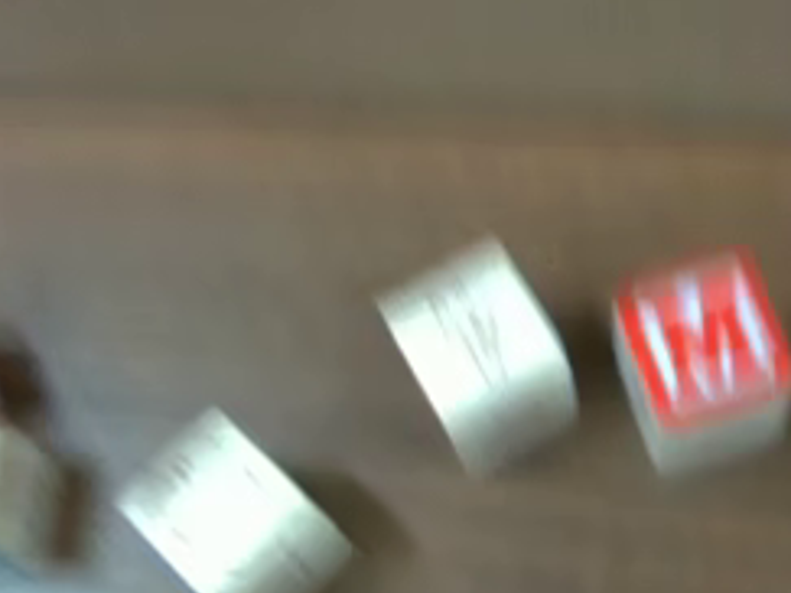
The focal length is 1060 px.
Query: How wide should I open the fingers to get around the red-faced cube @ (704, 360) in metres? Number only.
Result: 0.034
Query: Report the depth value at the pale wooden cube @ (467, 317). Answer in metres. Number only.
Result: 0.238
